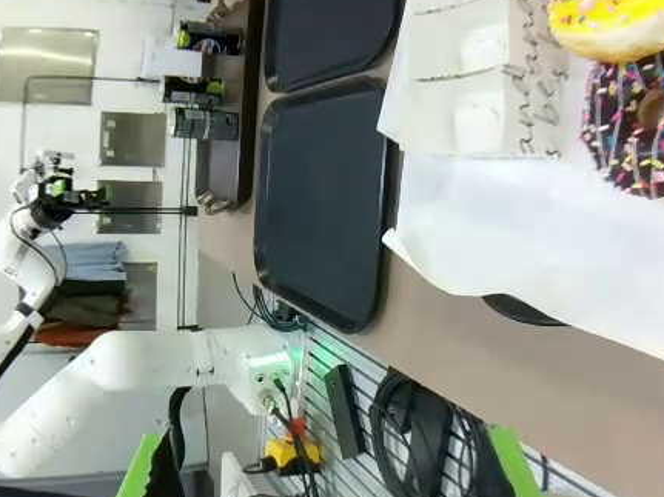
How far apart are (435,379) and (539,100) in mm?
248

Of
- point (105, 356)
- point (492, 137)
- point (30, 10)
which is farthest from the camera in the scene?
point (30, 10)

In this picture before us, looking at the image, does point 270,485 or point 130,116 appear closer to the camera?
point 270,485

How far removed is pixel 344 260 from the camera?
60.2 cm

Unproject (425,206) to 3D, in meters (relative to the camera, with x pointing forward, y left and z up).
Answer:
(0.428, -0.073, 0.033)

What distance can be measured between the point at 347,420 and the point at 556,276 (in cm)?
61.3

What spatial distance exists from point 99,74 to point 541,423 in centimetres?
418.7

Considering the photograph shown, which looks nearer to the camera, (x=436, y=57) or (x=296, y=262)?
(x=436, y=57)

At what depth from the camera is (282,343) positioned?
1.07 meters

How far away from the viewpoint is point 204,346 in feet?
3.33

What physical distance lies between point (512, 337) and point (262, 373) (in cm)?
72.4

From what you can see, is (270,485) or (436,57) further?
(270,485)

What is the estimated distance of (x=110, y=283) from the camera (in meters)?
3.93

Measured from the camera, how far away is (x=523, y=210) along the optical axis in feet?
1.17

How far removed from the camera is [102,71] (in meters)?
3.81

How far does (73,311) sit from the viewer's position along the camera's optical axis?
3.83 meters

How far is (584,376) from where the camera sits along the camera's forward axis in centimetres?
32.2

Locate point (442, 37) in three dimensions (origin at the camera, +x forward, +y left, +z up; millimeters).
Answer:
(380, -81, 153)

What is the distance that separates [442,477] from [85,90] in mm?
3983

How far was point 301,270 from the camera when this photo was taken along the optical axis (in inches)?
27.45

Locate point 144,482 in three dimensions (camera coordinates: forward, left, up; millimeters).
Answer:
(112, 42, -52)

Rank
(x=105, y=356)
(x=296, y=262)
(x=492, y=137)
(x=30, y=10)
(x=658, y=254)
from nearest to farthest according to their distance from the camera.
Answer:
(x=658, y=254)
(x=492, y=137)
(x=296, y=262)
(x=105, y=356)
(x=30, y=10)

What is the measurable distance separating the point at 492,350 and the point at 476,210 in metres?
0.10
